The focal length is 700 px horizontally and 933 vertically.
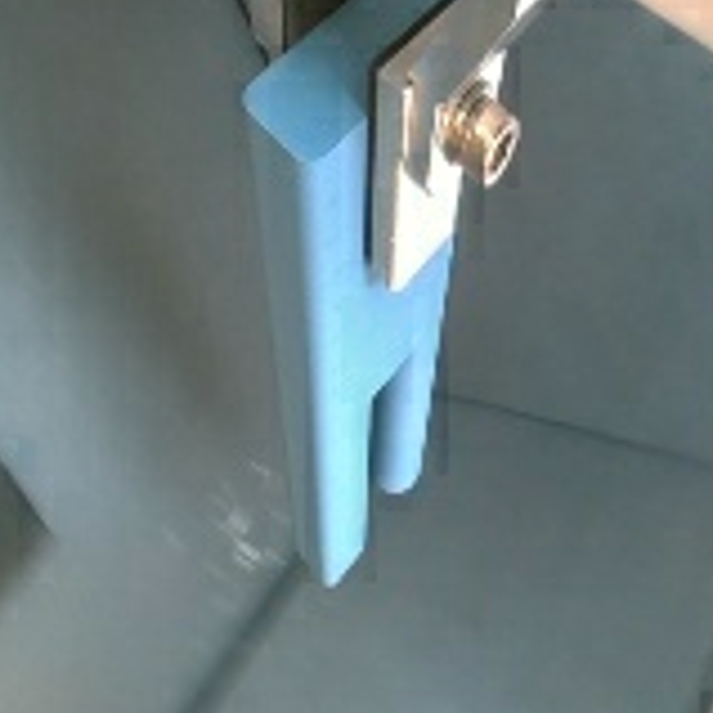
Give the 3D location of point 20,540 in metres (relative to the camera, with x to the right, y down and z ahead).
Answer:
(-0.146, 0.060, 0.298)

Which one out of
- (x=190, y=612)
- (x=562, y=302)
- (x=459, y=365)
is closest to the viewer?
(x=190, y=612)

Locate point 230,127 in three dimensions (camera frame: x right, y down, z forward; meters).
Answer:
(-0.069, -0.094, 0.378)

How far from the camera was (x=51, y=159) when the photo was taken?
32.7 cm

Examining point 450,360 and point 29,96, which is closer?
point 29,96

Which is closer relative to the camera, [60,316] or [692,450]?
[60,316]

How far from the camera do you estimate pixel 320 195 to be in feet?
0.43

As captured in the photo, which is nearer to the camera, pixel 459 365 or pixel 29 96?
pixel 29 96

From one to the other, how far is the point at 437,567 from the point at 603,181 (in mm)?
187

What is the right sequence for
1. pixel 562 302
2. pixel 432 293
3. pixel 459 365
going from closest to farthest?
1. pixel 432 293
2. pixel 562 302
3. pixel 459 365

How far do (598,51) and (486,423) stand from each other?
0.586 feet

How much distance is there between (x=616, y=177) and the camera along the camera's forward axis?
38.0cm

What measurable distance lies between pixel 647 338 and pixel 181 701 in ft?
1.00

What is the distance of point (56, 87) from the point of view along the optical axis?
32.6 cm

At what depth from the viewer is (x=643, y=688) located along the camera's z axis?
0.39 metres

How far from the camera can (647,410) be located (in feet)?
1.42

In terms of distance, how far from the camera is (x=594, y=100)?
367mm

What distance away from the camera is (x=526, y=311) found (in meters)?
0.42

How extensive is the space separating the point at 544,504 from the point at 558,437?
36mm

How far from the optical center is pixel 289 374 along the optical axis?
17.7 cm

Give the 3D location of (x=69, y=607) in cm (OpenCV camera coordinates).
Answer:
(-14.2, 9.3, 34.2)

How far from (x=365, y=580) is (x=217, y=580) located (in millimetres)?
84

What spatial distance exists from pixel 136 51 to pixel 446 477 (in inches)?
9.99
